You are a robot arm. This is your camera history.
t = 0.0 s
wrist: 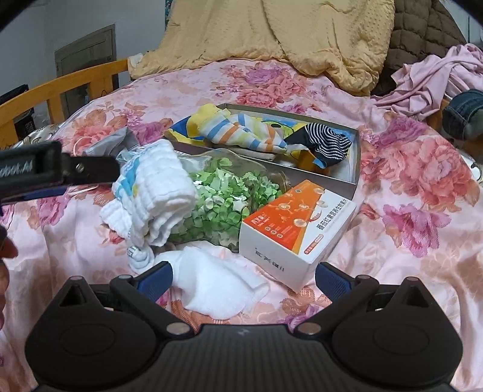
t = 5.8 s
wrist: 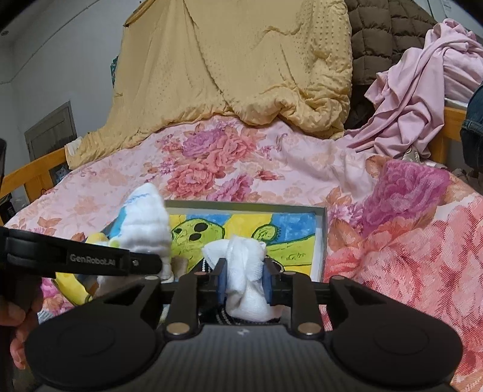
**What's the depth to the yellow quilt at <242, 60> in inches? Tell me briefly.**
Its depth is about 29.3 inches.

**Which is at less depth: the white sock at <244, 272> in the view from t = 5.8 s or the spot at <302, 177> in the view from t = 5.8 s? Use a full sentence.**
The nearer one is the white sock at <244, 272> in the view from t = 5.8 s.

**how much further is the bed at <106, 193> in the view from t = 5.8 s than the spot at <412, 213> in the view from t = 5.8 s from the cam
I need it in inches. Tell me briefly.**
Roughly 13.2 inches.

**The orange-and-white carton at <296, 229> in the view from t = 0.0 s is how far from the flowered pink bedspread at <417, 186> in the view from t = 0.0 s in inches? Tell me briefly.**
Estimated: 9.6 inches.

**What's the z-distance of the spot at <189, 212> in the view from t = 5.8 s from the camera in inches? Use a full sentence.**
The camera is 15.5 inches from the spot at <189, 212> in the view from t = 5.8 s.

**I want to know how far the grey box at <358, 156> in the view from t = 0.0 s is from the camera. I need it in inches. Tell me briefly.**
I'd estimate 14.1 inches.

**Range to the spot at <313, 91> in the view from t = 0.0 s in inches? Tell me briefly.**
That's 26.0 inches.

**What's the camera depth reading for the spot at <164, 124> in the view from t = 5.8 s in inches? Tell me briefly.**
Roughly 28.1 inches.

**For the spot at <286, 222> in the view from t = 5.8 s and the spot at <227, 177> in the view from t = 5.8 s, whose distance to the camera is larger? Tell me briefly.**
the spot at <227, 177> in the view from t = 5.8 s

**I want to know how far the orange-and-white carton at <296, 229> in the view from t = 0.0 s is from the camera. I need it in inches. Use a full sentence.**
The camera is 8.0 inches from the orange-and-white carton at <296, 229> in the view from t = 0.0 s.

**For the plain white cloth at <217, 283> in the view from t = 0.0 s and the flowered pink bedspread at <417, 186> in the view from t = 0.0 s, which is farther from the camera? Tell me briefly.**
I'd go with the flowered pink bedspread.

